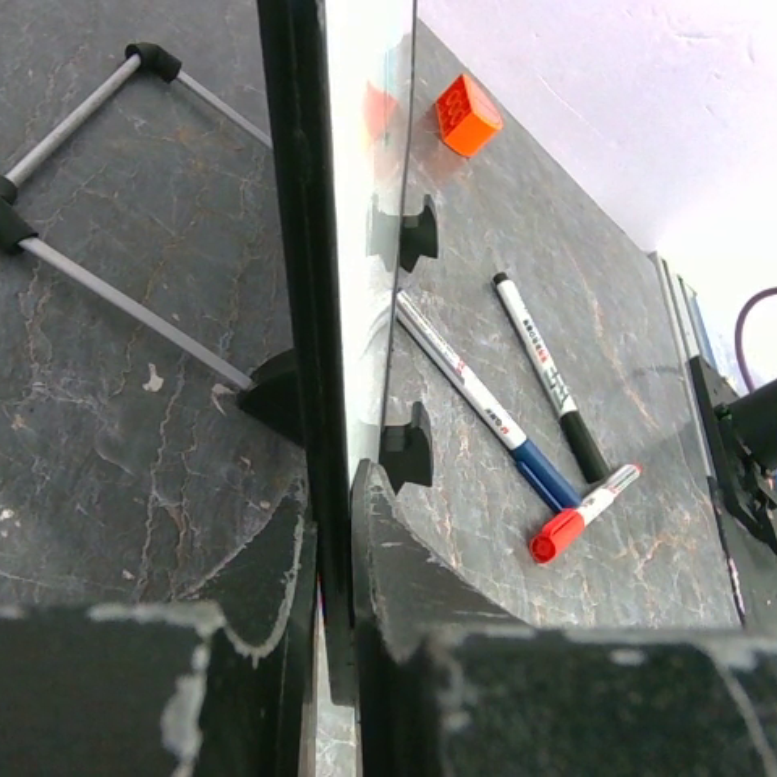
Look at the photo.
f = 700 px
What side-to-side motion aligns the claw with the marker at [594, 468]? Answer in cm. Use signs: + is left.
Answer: -13.7
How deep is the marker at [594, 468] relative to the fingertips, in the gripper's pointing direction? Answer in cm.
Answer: 12.8
